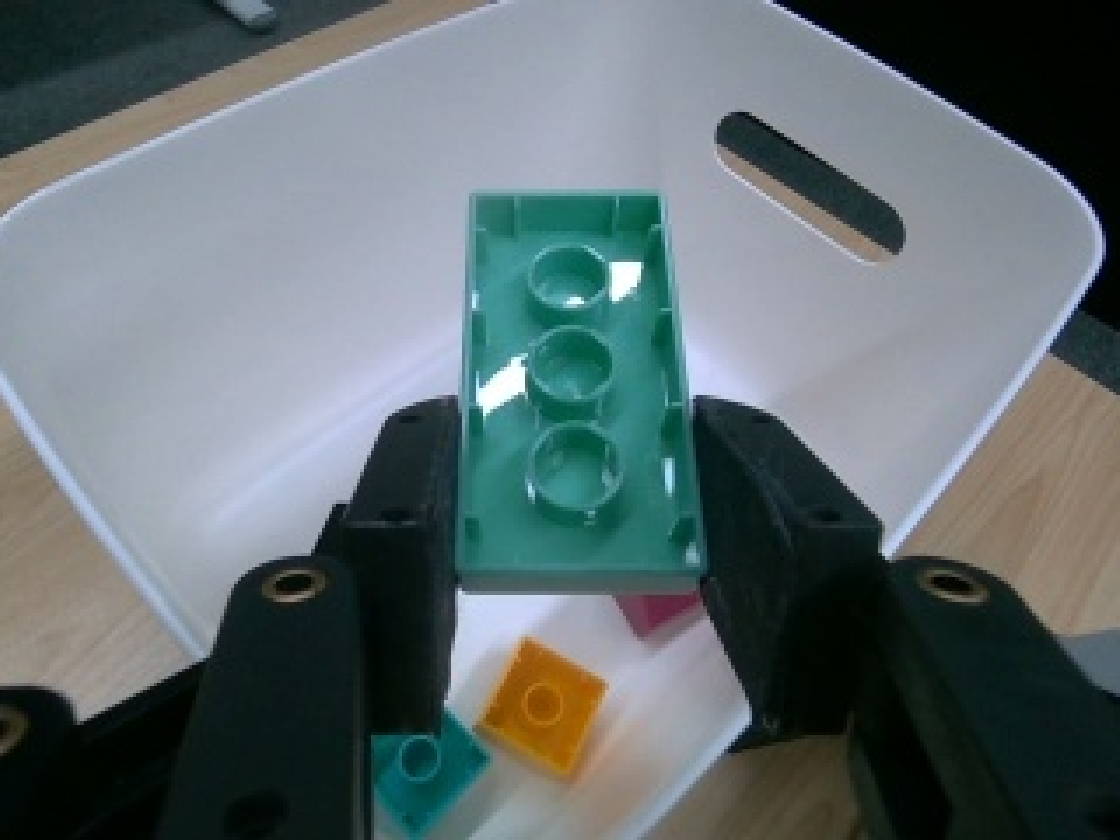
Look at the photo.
[INFO] the orange brick aperture needed: 31 mm.
[INFO] the orange brick depth: 245 mm.
